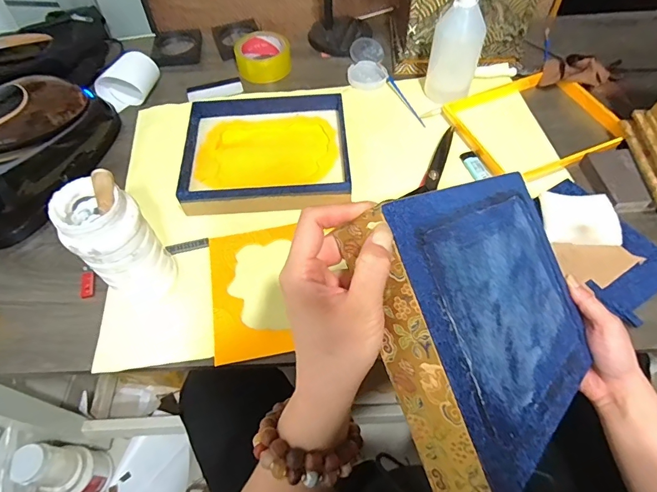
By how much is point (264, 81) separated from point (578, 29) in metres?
0.62

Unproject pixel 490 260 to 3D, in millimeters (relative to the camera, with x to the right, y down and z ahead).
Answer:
(131, 11, 341)

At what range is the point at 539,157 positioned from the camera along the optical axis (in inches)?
26.20

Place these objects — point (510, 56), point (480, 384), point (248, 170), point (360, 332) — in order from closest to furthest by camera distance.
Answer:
point (360, 332) < point (480, 384) < point (248, 170) < point (510, 56)

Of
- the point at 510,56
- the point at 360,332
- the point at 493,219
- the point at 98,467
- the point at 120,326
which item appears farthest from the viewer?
the point at 98,467

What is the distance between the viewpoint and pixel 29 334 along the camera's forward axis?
1.707 ft

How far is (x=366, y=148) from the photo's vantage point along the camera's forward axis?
69.2 centimetres

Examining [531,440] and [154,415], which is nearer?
[531,440]

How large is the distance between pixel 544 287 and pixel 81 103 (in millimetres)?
687

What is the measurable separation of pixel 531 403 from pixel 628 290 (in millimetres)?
309

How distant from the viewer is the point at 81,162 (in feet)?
2.10

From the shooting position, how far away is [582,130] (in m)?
0.69

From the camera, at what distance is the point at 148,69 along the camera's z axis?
722mm

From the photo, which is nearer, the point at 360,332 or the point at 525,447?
the point at 360,332

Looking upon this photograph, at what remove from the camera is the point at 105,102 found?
2.292 ft

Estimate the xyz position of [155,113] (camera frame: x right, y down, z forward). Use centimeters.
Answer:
(-29.7, -22.8, 72.4)

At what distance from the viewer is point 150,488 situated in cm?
104.2

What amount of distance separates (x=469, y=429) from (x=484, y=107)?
628mm

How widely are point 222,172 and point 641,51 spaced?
2.693 feet

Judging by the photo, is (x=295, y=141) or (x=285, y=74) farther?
(x=285, y=74)

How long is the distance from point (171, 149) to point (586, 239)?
2.030 feet

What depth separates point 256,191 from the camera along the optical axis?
58.0 centimetres

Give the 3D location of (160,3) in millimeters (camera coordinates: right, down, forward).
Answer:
(-337, -488, 846)
